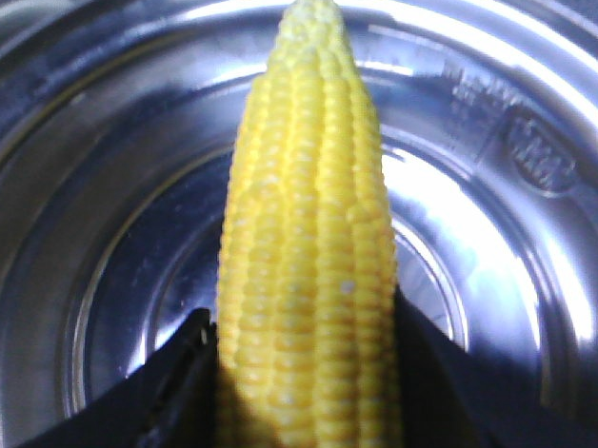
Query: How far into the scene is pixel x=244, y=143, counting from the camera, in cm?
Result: 10.9 centimeters
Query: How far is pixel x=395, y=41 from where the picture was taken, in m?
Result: 0.155 meters
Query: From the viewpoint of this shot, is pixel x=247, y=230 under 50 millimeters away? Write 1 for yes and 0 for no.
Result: 0
